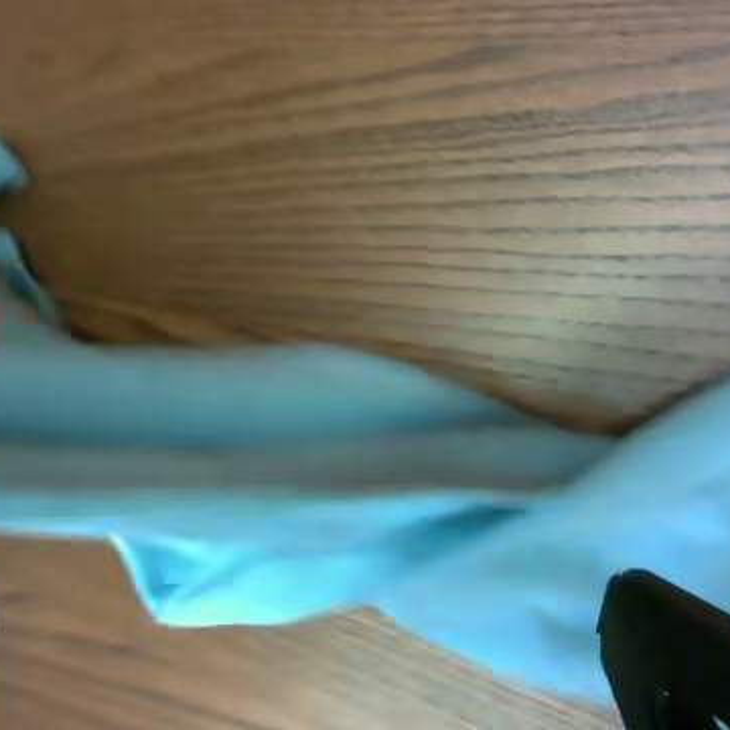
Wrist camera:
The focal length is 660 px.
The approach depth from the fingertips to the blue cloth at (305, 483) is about 0.12 meters.
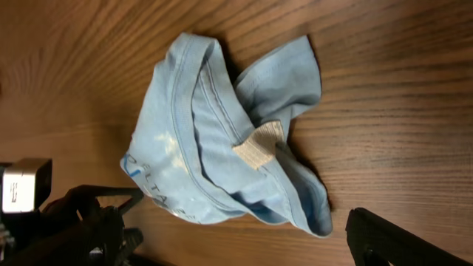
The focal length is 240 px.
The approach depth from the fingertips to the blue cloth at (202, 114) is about 0.11 meters.
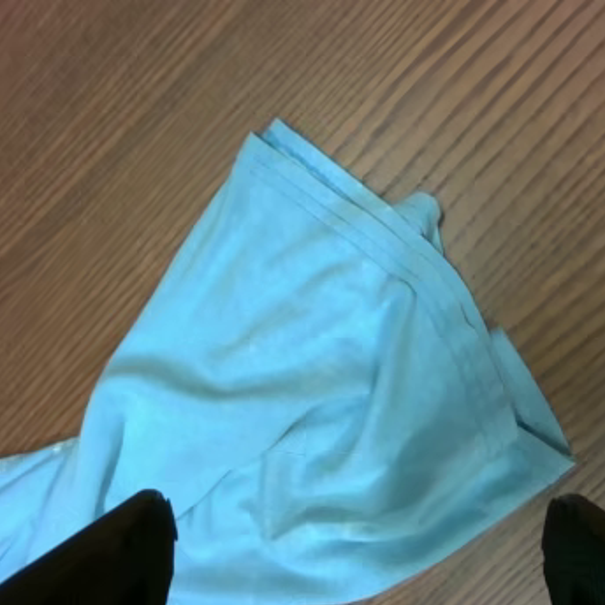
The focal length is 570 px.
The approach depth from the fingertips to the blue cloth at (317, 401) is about 0.17 meters.
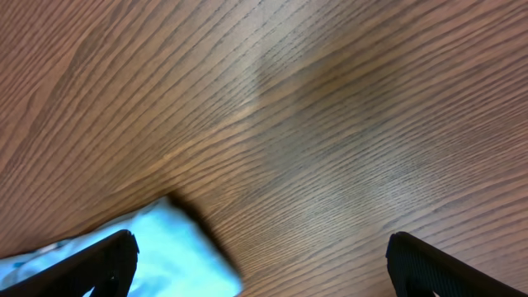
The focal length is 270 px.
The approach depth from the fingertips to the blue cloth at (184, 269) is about 0.15 meters.
